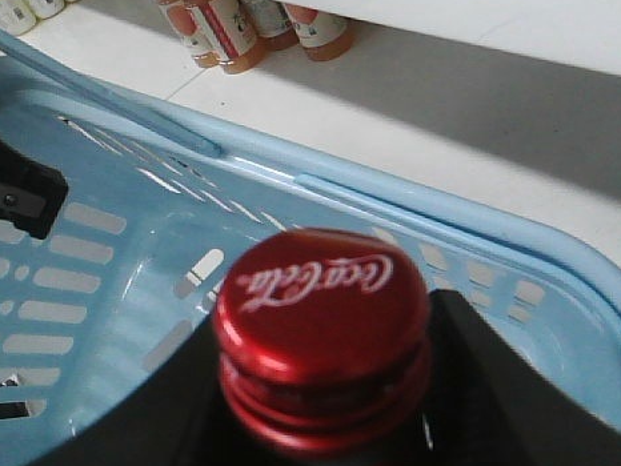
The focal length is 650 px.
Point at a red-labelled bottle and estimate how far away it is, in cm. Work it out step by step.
Pixel: (320, 316)
Opposite edges: (221, 380), (429, 368)
Apparent size = sqrt((429 - 221)^2 + (380 - 368)^2) = 208 px
True size: about 2.8 cm
Depth = focal length * true size / apparent size = 650 * 2.8 / 208 = 8.7 cm
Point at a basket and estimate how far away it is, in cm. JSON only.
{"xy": [48, 328], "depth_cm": 37.1}
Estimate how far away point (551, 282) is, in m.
0.193
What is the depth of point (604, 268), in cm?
17.9
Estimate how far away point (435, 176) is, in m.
0.602
